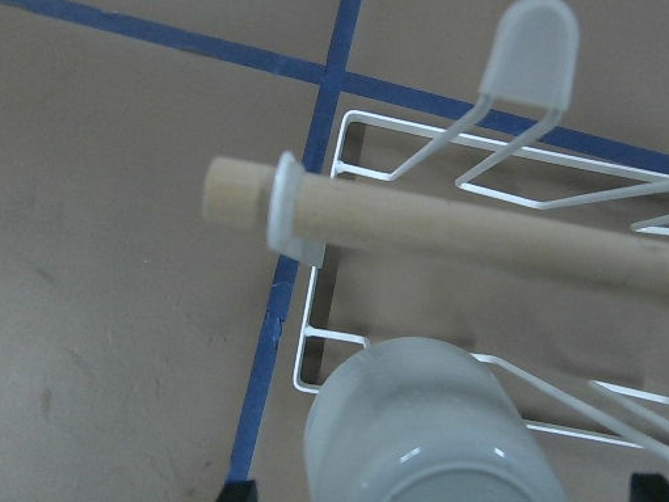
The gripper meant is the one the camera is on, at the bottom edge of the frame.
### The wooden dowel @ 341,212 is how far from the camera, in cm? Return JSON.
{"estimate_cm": 11.8}

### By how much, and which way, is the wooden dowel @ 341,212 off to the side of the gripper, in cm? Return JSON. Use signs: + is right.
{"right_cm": -2.2}

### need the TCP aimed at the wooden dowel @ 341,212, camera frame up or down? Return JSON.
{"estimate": "up"}

